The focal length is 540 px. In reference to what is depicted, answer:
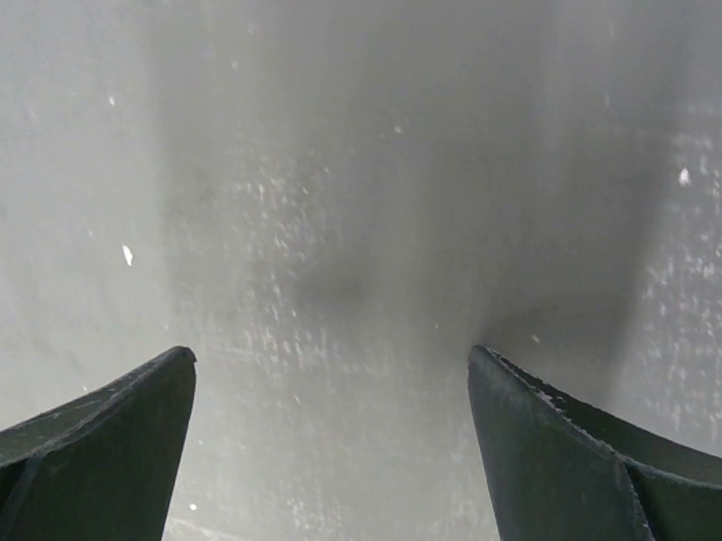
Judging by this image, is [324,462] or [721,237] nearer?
[721,237]

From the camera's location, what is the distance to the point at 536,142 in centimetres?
13.1

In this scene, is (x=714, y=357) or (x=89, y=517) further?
(x=714, y=357)

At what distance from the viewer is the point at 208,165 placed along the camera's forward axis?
0.541ft

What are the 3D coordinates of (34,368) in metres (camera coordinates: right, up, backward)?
(-0.141, -0.042, -0.224)

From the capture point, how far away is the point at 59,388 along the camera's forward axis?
8.75 inches

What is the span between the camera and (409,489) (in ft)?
0.569

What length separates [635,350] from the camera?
137 mm

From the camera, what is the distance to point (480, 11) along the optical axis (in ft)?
0.418

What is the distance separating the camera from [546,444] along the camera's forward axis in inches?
3.77

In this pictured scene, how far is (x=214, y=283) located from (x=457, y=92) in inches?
3.84

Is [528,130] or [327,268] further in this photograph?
[327,268]

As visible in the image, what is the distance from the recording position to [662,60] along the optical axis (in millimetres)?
118

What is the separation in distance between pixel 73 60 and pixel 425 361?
148mm

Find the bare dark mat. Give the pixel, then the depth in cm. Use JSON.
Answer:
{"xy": [345, 159], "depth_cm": 14.9}

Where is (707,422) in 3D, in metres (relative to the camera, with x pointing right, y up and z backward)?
(0.087, -0.039, -0.135)

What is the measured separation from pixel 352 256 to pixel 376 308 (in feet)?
0.056
